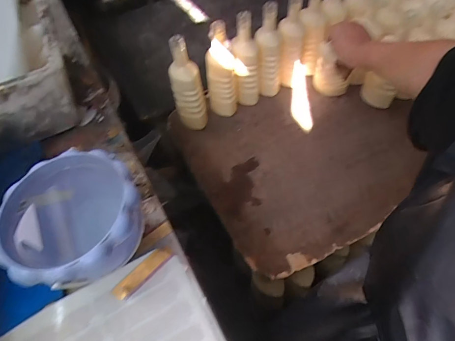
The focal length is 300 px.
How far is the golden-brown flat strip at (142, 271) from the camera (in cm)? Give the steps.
Endpoints: (115, 297), (167, 250)
Actual size ≈ 9.0 cm
Apparent size = √((167 − 115)² + (297 − 250)²) = 70 px
Depth = focal length × actual size ÷ apparent size = 300 × 9.0 ÷ 70 = 38.6 cm
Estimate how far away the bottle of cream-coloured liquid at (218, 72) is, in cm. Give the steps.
Endpoints: (214, 21), (226, 117)
Actual size ≈ 25.5 cm
Apparent size = √((226 − 214)² + (117 − 21)²) = 97 px
Depth = focal length × actual size ÷ apparent size = 300 × 25.5 ÷ 97 = 78.9 cm
